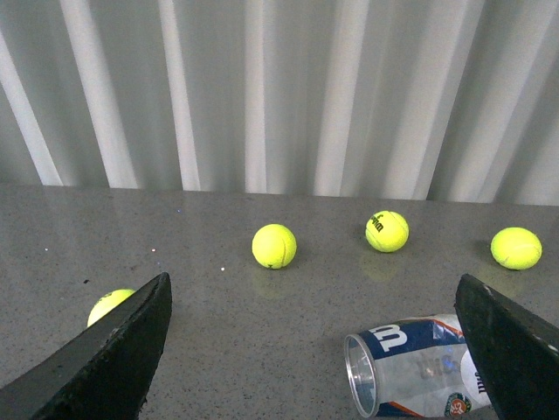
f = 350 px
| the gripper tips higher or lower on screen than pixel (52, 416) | higher |
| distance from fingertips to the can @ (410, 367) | 0.254 m |
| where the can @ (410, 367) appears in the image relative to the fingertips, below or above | below |
